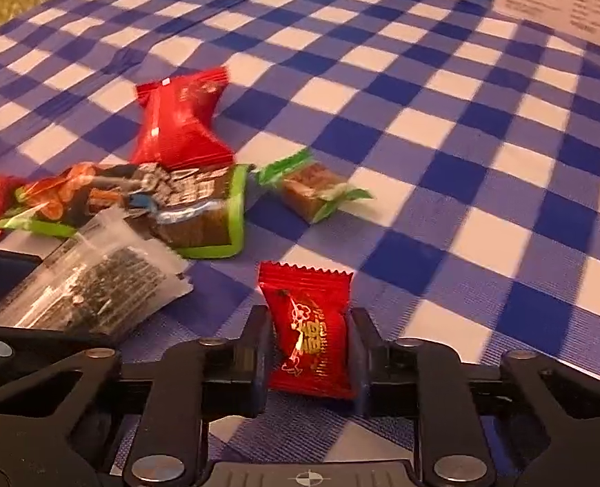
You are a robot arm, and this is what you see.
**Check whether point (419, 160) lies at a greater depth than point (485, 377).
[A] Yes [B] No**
A

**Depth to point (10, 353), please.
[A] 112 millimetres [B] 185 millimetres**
A

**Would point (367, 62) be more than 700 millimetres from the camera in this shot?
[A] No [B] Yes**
A

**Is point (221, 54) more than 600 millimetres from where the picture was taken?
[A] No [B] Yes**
A

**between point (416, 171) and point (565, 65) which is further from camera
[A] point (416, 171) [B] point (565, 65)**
B

